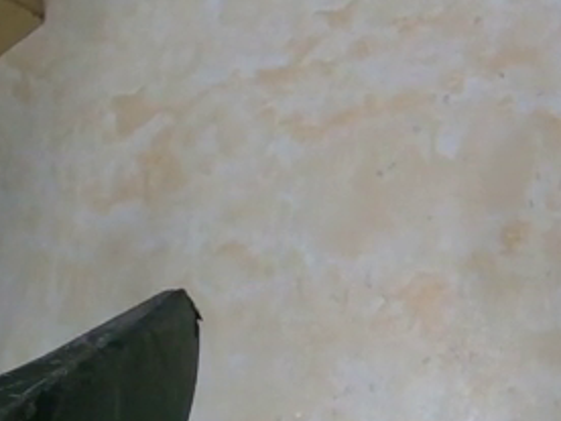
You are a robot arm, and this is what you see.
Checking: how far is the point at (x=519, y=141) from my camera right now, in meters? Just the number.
0.358

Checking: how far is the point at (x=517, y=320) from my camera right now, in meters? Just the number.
0.340

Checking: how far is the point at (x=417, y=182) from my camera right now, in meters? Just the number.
0.388

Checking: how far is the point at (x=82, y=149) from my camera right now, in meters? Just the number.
0.551

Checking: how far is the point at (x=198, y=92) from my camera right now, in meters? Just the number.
0.498

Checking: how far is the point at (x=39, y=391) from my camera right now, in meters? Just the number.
0.105

